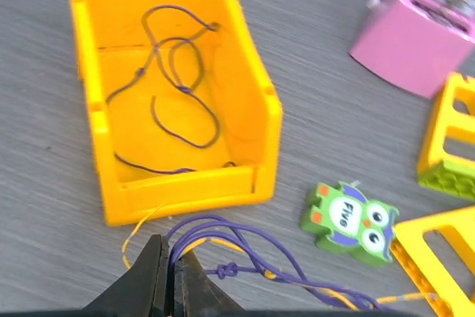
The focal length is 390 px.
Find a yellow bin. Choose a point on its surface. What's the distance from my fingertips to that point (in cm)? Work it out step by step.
Where the fingertips would meet: pixel (172, 257), depth ≈ 14.9 cm
Yellow bin: pixel (224, 175), depth ≈ 26.5 cm
Forward = object depth - fingertip depth = 26.5 - 14.9 = 11.6 cm
Right of the fingertips ≈ 3.3 cm
Down from the fingertips ≈ -4.1 cm
Total distance = sqrt(forward^2 + right^2 + down^2) = sqrt(11.6^2 + 3.3^2 + (-4.1)^2) = 12.7 cm
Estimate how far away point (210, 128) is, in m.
0.328
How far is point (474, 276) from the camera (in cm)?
31.7
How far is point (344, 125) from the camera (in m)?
0.359
